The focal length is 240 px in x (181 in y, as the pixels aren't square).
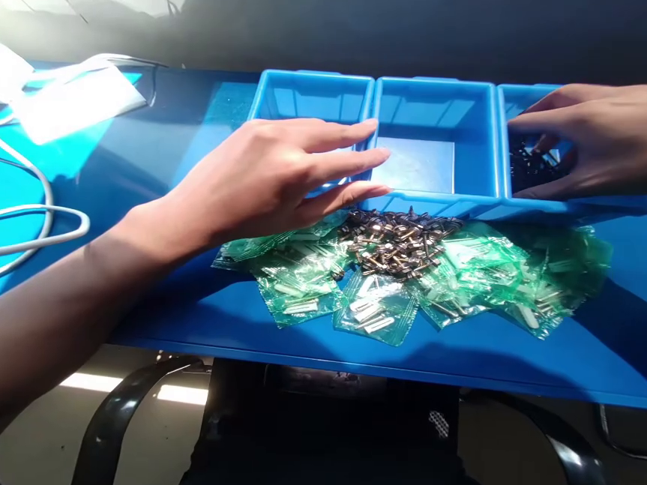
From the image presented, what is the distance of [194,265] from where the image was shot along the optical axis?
19.5 centimetres

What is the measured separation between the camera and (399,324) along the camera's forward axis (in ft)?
0.599

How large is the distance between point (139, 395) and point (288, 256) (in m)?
0.303

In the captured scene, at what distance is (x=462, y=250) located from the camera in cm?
19.1

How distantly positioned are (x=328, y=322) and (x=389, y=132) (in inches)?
10.03

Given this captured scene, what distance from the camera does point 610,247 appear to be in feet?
0.667

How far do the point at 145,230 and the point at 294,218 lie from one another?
3.47 inches

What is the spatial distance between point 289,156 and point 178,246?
94 millimetres

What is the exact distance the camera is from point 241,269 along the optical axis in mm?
197

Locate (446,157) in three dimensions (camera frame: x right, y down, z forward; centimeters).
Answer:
(12.1, -11.1, 24.4)

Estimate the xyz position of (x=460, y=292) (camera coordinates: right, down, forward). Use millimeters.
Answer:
(108, 53, 189)

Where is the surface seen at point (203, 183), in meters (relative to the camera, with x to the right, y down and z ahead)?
(-0.068, -0.044, 0.133)

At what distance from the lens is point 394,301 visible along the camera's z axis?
0.188 metres

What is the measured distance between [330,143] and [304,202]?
0.048 metres

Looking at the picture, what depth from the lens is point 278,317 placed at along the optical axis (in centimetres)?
18.2

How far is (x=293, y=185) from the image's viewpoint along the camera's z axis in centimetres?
12.1

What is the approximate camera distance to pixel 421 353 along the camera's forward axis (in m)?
0.179
